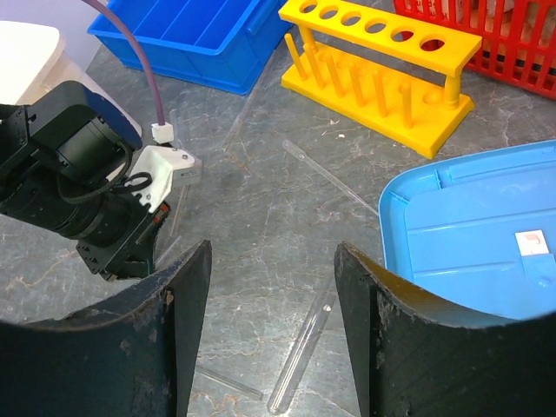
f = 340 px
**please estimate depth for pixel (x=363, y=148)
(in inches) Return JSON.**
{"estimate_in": 15.5}

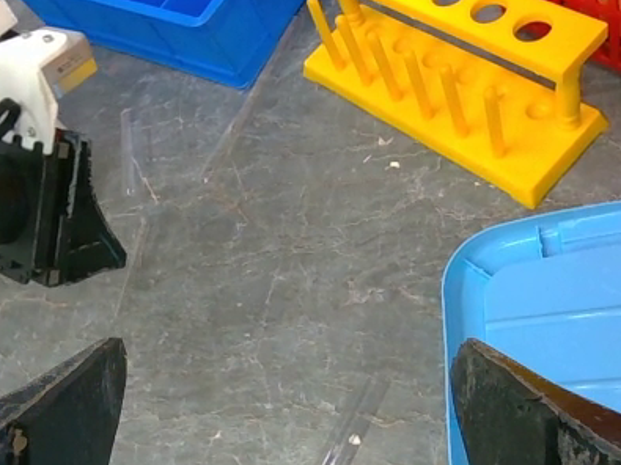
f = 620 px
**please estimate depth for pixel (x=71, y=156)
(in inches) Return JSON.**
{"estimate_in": 15.0}

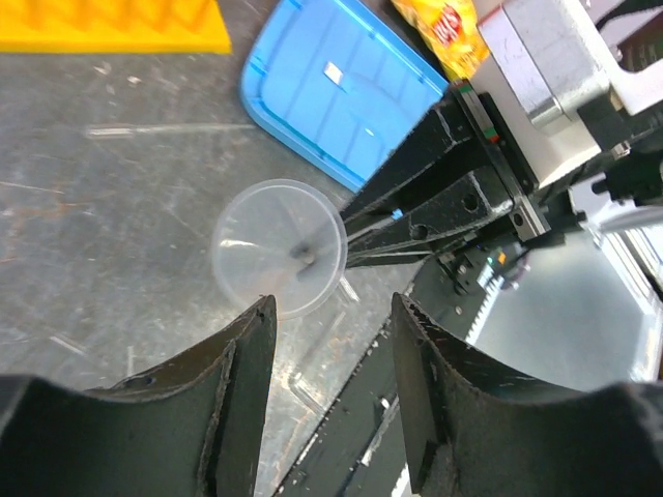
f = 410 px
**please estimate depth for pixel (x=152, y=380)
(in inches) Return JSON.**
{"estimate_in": 2.8}

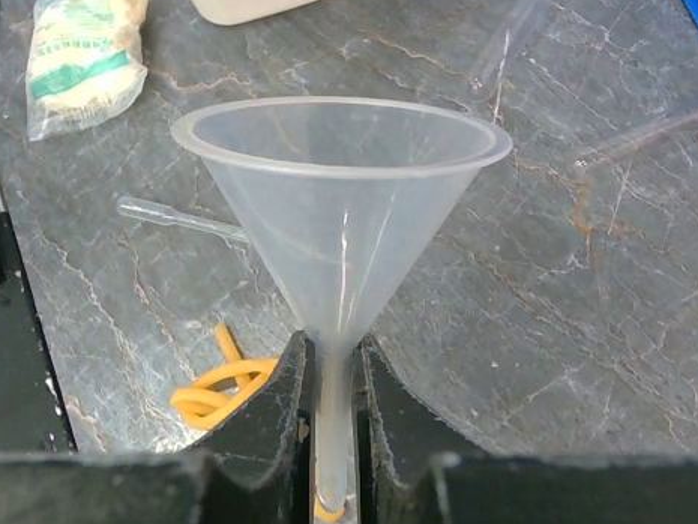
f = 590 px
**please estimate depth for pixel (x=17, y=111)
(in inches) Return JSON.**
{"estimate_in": 16.1}

